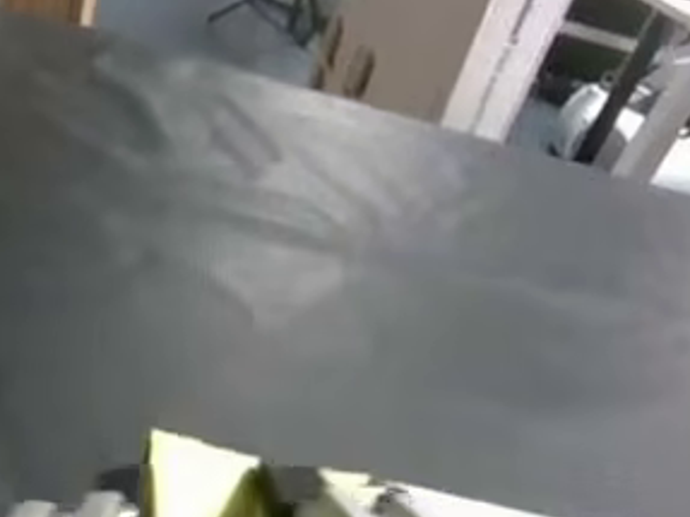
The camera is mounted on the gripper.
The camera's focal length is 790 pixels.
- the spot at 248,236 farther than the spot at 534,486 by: 7 centimeters
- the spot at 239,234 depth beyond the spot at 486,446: 6 centimeters
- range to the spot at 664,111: 156 centimeters
